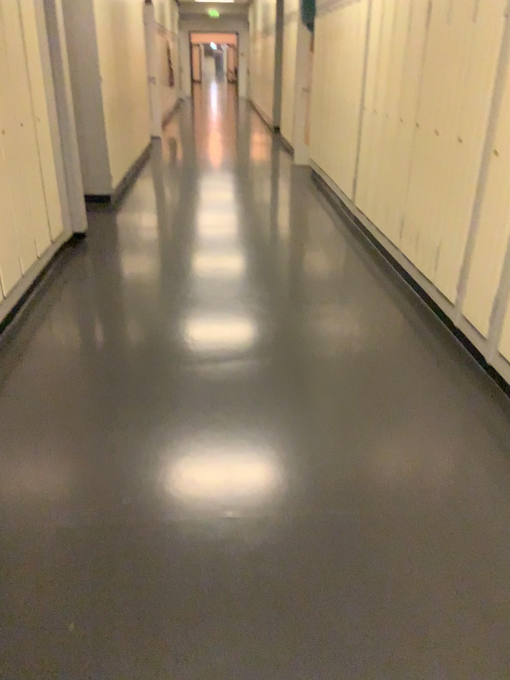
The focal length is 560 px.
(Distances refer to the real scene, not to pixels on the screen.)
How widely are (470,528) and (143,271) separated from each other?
2692 mm

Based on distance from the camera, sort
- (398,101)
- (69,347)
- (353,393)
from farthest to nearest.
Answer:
(398,101)
(69,347)
(353,393)

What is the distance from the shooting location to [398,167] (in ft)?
11.8

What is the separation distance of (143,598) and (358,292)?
2.43 meters

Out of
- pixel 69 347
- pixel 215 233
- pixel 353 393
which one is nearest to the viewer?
pixel 353 393

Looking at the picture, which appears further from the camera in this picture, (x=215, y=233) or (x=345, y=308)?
(x=215, y=233)

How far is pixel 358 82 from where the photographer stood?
177 inches

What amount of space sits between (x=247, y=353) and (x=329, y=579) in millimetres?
1357

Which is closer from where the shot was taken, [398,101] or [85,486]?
[85,486]

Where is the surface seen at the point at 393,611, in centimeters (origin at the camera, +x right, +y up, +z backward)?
(37, -74, -150)

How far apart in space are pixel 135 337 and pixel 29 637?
66.1 inches

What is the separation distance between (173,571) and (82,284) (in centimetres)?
238

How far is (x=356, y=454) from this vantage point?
6.88ft

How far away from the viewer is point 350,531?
1.75m

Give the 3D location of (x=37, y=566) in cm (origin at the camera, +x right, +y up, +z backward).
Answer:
(-62, -67, -162)

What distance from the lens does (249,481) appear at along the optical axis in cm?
196

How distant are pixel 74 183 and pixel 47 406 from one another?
2.57 metres

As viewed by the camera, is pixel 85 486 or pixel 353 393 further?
pixel 353 393

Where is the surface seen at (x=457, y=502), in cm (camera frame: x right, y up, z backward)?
(68, -56, -188)

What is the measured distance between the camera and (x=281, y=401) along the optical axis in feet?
7.91

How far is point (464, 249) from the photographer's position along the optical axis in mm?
2678

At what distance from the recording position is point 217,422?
2260 millimetres

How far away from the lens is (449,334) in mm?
2990
